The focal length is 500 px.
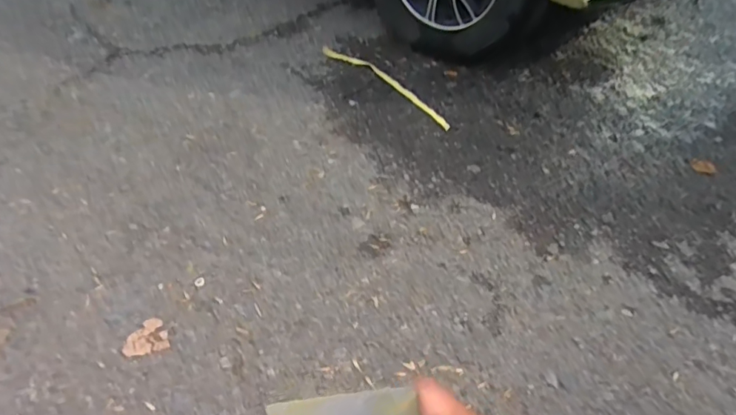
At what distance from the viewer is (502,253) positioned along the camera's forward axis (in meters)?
0.893

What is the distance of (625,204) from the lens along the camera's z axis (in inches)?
38.72

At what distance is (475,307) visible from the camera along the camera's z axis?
2.650 feet

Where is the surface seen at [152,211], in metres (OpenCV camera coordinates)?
(-0.419, 0.008, 0.969)

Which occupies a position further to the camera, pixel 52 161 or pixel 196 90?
pixel 196 90

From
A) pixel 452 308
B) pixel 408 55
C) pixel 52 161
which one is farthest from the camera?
pixel 408 55

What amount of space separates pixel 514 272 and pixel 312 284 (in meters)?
0.347

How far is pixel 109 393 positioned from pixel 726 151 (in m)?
1.271

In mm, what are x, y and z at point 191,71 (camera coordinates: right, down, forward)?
(-470, -362, 1331)

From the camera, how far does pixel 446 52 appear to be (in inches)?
53.18

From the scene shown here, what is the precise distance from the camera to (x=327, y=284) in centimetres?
84.7

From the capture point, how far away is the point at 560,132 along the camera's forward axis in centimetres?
114.1

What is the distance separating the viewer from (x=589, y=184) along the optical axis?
3.360ft

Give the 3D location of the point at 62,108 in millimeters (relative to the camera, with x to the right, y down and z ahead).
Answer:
(-741, -240, 1211)

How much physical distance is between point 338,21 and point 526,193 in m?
0.870

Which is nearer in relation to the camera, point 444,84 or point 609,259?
point 609,259

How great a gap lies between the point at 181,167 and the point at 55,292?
1.116 feet

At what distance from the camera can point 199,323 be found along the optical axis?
31.22 inches

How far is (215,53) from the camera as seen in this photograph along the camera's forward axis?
139.4 centimetres

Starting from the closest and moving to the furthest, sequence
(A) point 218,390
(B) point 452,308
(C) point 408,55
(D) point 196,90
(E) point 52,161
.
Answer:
(A) point 218,390, (B) point 452,308, (E) point 52,161, (D) point 196,90, (C) point 408,55

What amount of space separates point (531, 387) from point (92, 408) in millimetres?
620

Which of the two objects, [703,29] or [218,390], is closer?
[218,390]

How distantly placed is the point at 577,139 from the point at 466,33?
40.0 cm
